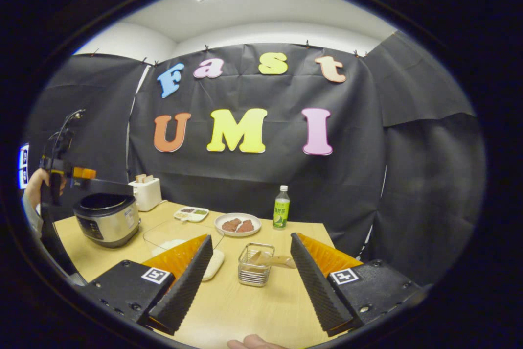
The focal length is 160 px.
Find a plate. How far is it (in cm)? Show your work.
Location: (229, 216)
Edges: (214, 222), (261, 227)
Apparent span = sqrt((261 - 214)^2 + (227 - 222)^2) = 47 px
Physical span ≈ 19.8 cm
Distance from the camera = focal length * physical span / apparent span = 160 * 19.8 / 47 = 67.4 cm
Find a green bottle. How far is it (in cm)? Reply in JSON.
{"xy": [282, 201], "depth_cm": 62.0}
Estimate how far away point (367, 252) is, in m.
0.700
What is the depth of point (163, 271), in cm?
6.2
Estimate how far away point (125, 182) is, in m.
0.942
